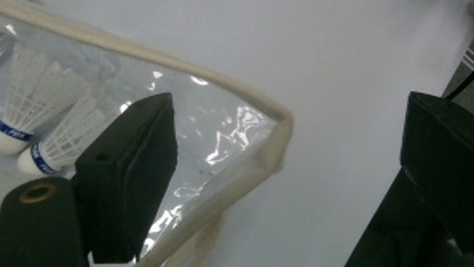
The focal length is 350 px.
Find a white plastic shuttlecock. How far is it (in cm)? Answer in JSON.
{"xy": [45, 88], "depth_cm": 25.1}
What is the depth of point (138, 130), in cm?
7.7
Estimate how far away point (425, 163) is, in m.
0.087
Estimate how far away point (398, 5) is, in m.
0.448
